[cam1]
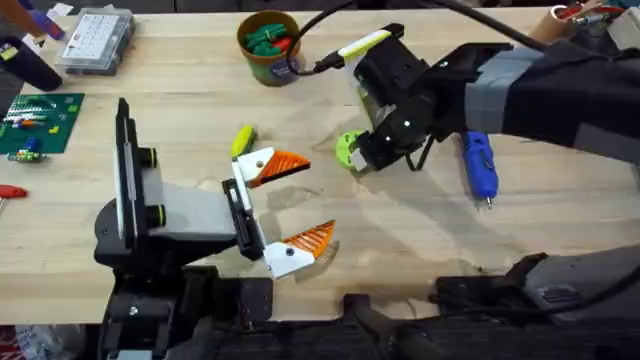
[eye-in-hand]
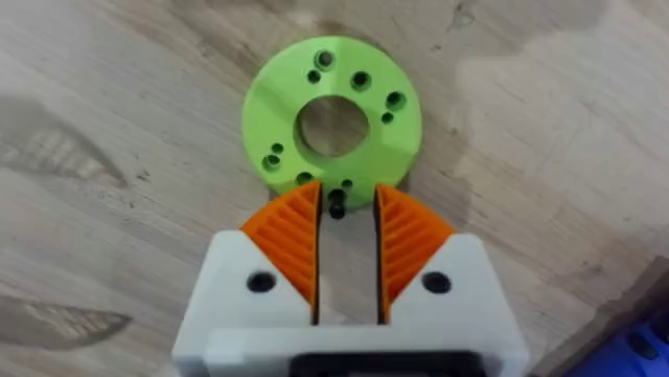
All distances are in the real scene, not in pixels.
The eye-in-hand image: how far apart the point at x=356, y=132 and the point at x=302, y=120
about 29 mm
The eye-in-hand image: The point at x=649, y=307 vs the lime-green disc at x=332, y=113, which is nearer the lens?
the lime-green disc at x=332, y=113
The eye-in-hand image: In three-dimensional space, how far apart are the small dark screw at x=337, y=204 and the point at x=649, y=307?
about 220 mm
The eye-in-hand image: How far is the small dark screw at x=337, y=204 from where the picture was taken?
about 207 mm
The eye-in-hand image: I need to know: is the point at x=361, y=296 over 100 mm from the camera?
yes
